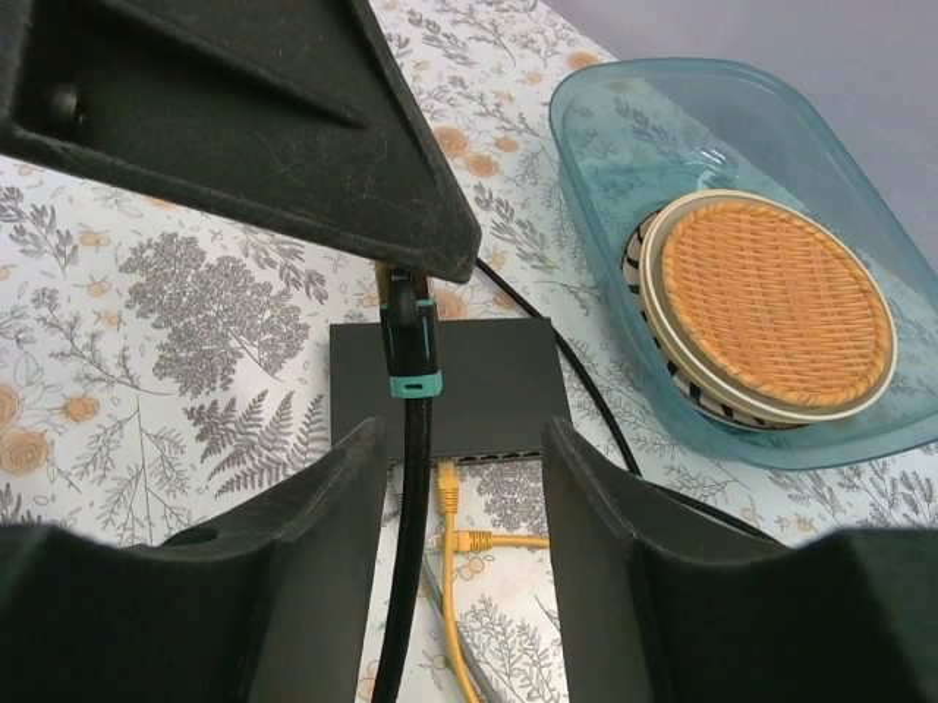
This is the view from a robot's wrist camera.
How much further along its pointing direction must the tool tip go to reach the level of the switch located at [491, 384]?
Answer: 15.7 centimetres
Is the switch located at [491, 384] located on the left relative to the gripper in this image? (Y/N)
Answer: N
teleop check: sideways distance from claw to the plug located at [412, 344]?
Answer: 1.1 centimetres left
